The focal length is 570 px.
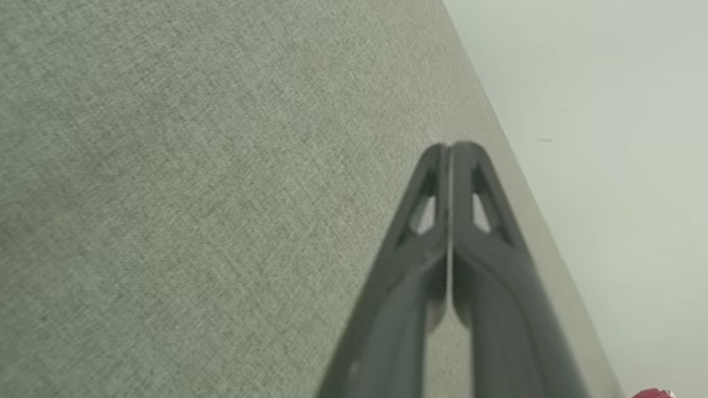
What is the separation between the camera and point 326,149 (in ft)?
0.896

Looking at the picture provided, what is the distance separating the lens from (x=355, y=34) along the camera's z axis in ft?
1.081

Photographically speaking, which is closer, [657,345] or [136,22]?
[136,22]

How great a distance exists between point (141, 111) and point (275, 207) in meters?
0.064

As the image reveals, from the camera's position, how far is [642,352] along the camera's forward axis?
0.816 m

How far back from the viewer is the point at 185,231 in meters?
0.201

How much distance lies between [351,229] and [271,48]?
9.1 cm

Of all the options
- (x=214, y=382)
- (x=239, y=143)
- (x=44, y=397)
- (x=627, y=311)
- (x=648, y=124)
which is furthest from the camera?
(x=627, y=311)

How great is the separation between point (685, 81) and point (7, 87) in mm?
643

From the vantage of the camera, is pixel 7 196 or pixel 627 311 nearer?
pixel 7 196

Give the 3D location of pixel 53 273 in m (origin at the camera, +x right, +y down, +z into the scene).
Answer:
(-0.081, 0.020, 0.167)

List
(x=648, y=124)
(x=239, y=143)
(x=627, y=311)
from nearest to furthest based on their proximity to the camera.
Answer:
(x=239, y=143) < (x=648, y=124) < (x=627, y=311)

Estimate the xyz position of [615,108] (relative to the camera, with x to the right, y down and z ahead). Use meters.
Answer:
(0.309, -0.107, 0.629)

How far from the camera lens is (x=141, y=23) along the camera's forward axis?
20.4cm

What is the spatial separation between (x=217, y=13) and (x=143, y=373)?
0.457 ft

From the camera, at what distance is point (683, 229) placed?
690 mm

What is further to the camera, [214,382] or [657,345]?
[657,345]

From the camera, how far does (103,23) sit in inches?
7.59

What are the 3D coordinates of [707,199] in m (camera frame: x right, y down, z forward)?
(0.444, 0.003, 0.659)

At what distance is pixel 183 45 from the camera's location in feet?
0.715

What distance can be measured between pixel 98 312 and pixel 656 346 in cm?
83.8

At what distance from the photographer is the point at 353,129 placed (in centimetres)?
29.9

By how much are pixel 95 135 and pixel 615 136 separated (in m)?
0.613
